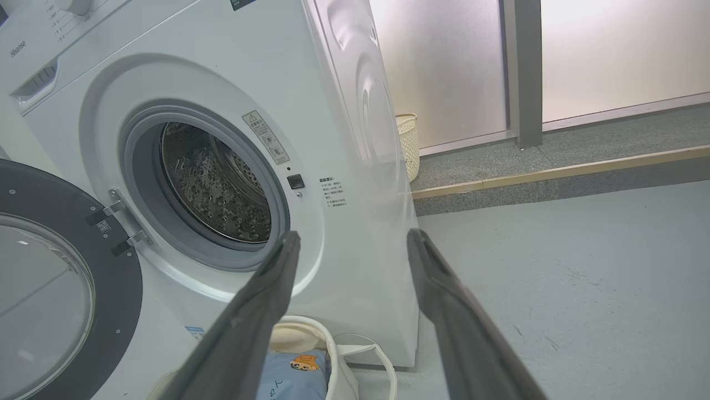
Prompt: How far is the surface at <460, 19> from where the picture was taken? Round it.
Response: 41 inches.

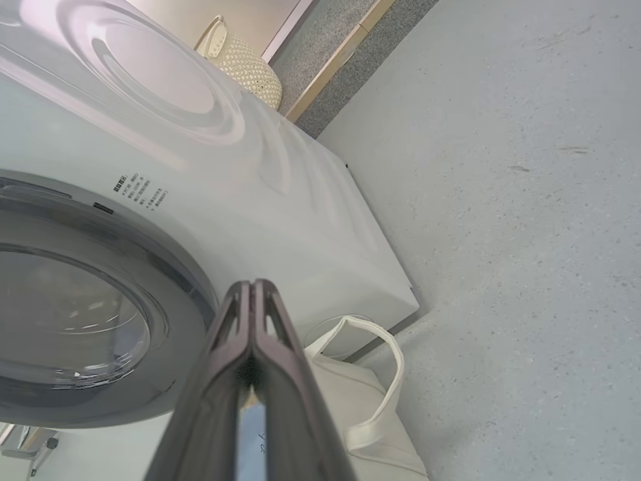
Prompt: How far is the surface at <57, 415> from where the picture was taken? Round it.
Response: 21 inches.

